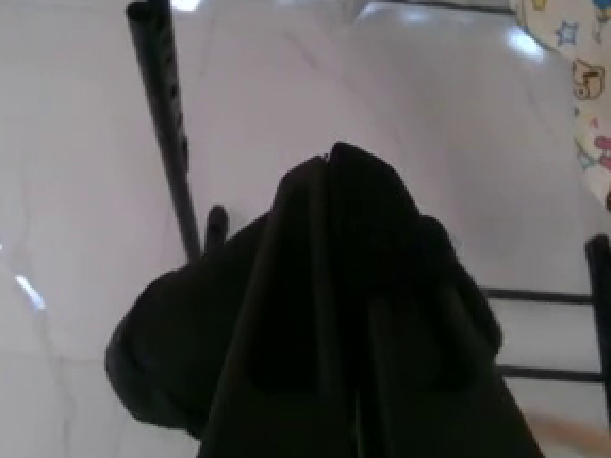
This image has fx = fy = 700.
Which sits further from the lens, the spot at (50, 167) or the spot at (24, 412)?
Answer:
spot at (50, 167)
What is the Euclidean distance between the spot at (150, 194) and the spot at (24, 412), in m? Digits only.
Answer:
0.44
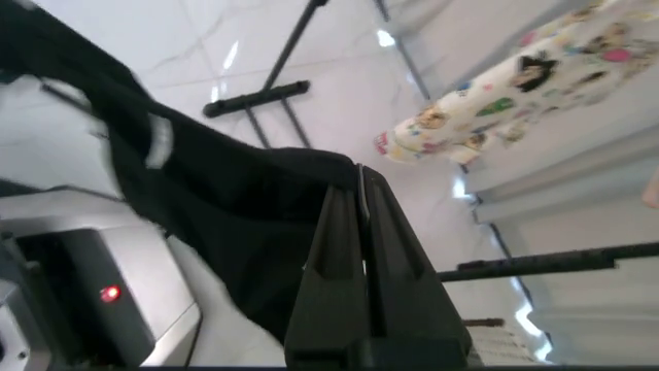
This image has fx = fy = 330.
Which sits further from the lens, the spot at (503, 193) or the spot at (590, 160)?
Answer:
spot at (503, 193)
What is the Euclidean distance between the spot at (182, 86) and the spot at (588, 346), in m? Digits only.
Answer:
1.79
